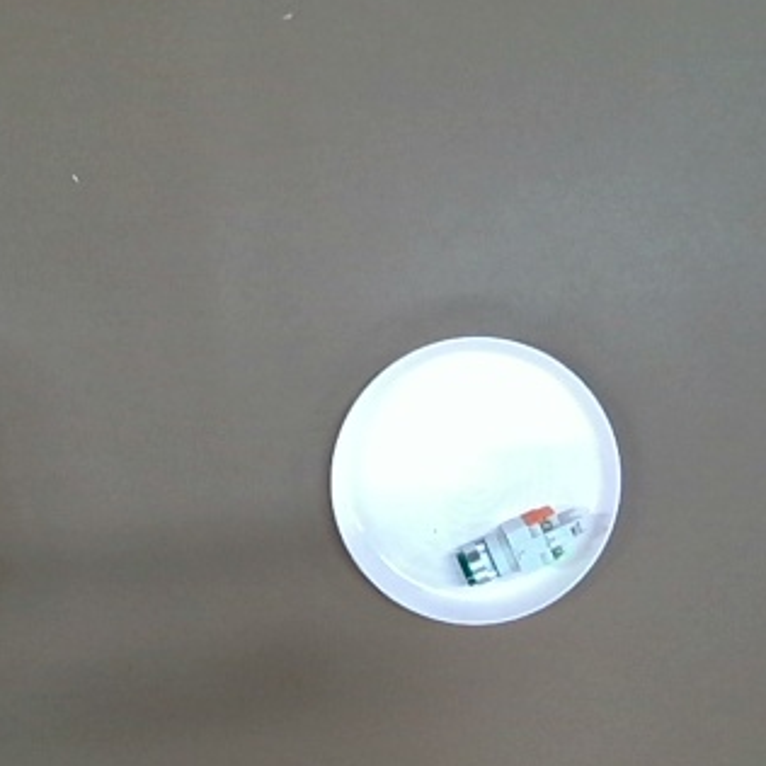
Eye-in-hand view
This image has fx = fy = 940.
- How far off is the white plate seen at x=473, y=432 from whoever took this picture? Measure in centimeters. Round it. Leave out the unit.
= 61
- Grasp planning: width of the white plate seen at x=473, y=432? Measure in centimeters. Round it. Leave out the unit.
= 18
